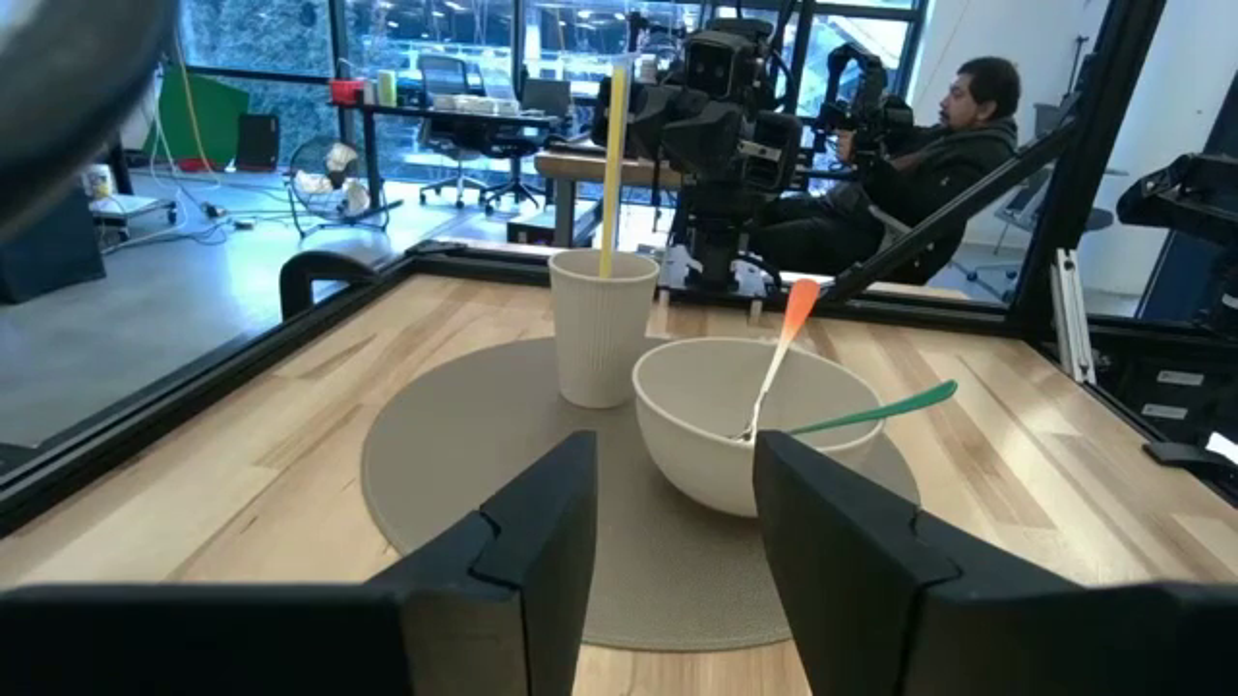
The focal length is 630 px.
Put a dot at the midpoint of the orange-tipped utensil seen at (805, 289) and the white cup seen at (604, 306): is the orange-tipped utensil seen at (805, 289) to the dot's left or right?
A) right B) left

A)

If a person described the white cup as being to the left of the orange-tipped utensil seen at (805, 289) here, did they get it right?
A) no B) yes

B)

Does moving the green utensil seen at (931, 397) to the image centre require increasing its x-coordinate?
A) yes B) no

B)

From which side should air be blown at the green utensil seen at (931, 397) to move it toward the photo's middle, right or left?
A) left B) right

B)

